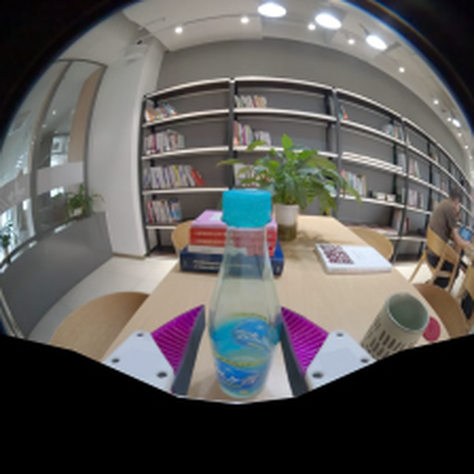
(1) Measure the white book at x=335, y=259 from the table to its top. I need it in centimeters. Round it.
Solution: Its top is 2 cm up.
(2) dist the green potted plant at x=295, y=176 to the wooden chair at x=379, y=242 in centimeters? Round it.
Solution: About 65 cm.
